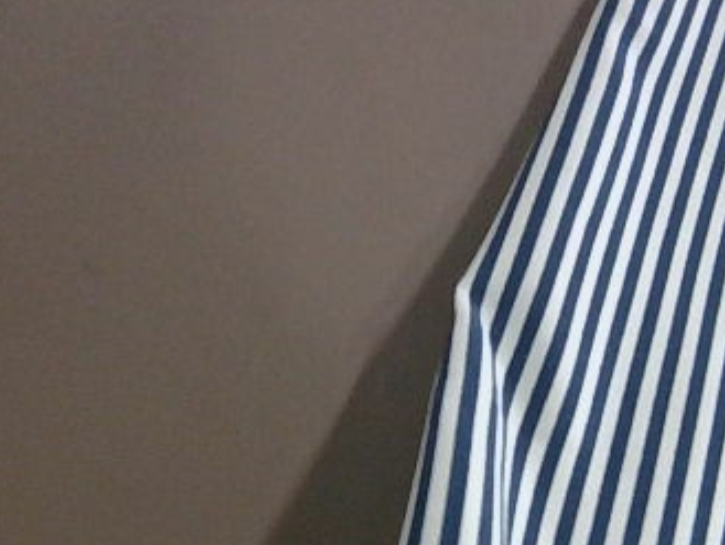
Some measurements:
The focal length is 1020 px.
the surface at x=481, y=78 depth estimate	24 cm
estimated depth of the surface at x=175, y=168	24 cm
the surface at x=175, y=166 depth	24 cm
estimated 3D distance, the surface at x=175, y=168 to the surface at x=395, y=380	7 cm
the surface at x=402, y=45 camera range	24 cm
